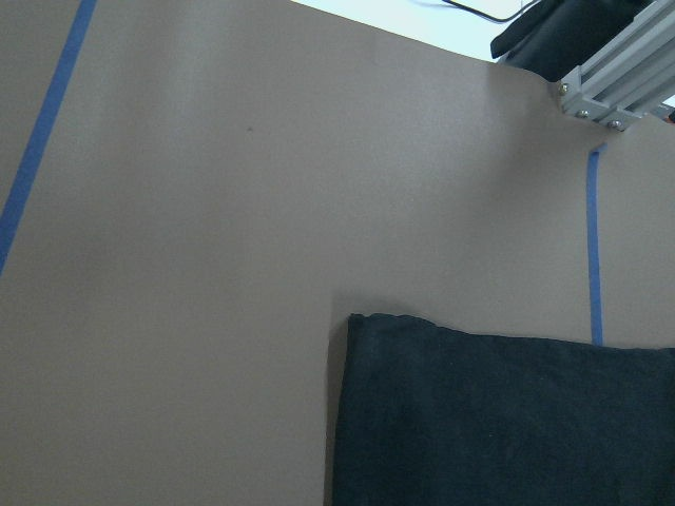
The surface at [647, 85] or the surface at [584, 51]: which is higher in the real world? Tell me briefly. The surface at [647, 85] is higher.
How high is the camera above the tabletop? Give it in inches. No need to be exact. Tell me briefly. The camera is at 12 inches.
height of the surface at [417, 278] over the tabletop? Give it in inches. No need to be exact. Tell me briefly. It's 0 inches up.
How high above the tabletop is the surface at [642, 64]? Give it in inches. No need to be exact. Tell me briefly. Its height is 3 inches.
